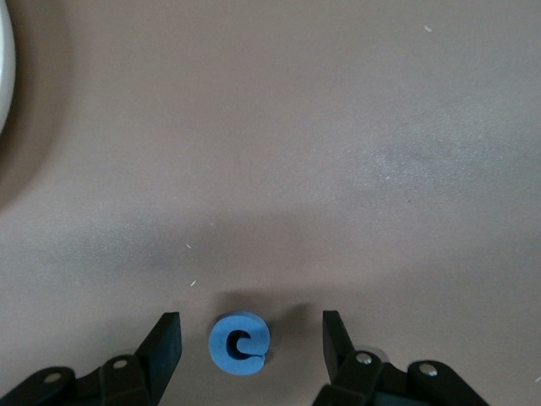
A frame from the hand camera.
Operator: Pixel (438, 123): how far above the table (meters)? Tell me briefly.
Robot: It's 0.000m up.
